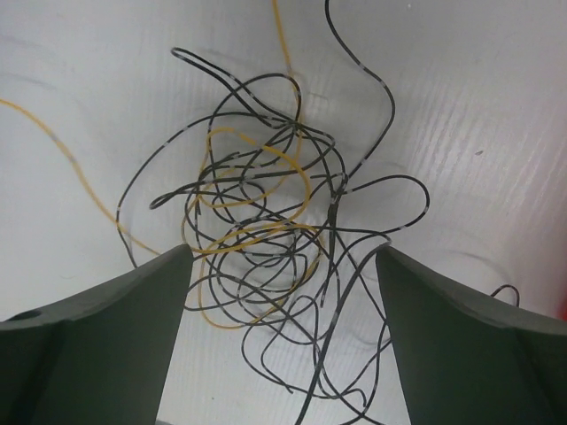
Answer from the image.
- camera depth of the spot at (304, 274) (cm): 21.2
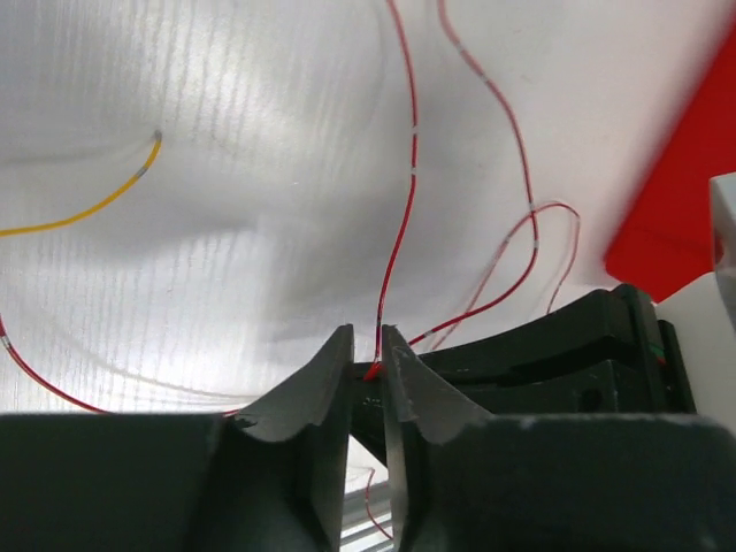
- camera depth of the spot at (579, 86) (cm): 22.8
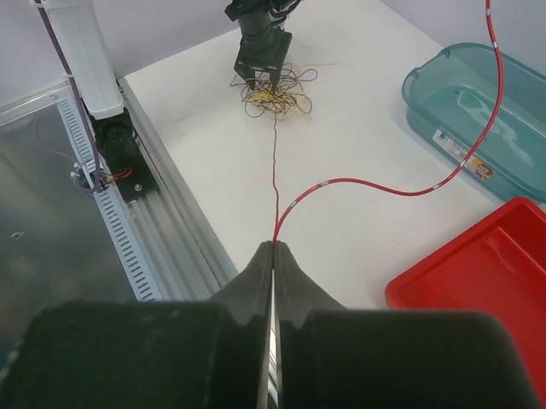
- camera depth of the spot at (528, 104) (cm): 67.8
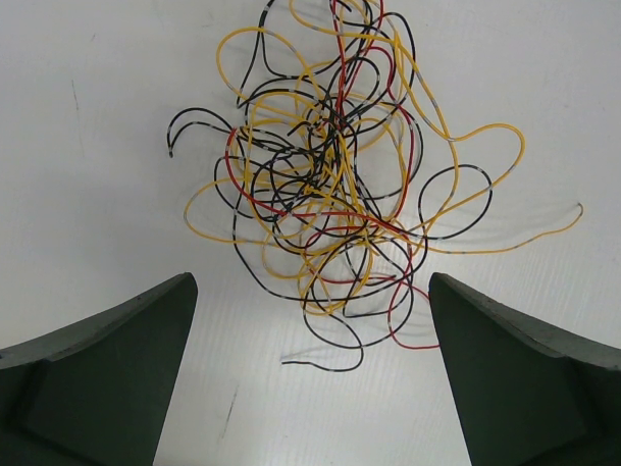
- camera depth of the spot at (601, 269) (cm): 28.9
